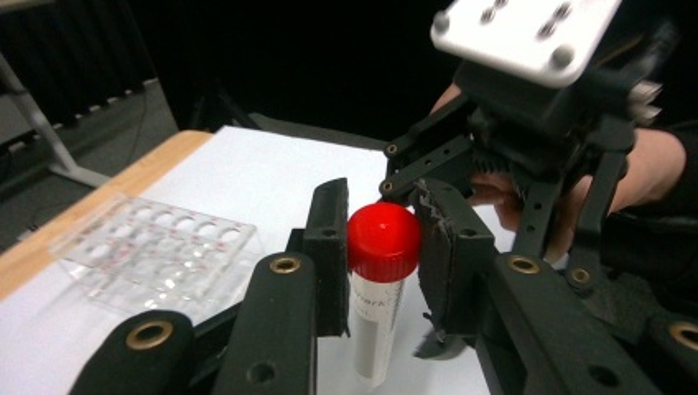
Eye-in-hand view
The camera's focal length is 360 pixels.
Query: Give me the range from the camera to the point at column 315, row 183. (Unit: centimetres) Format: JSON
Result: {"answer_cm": 45.6}
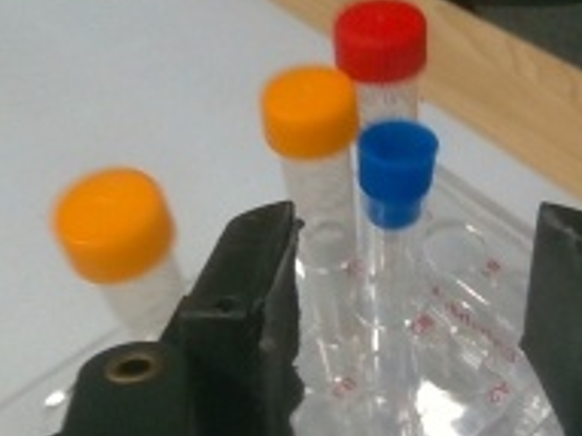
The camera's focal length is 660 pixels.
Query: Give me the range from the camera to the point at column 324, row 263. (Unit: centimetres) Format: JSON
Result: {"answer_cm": 16.4}
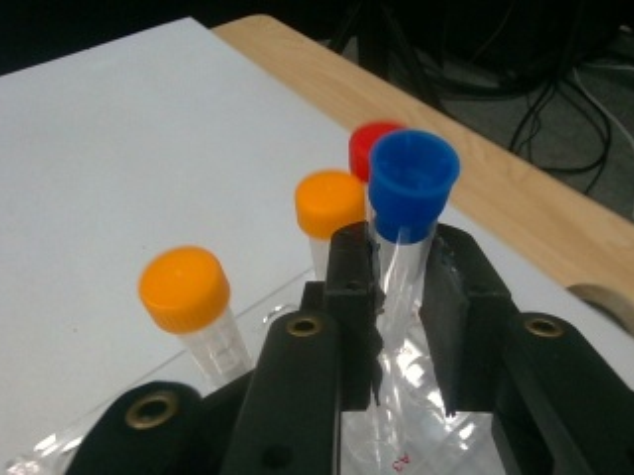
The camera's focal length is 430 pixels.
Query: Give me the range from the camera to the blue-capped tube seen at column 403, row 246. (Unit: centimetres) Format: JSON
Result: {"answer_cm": 8.1}
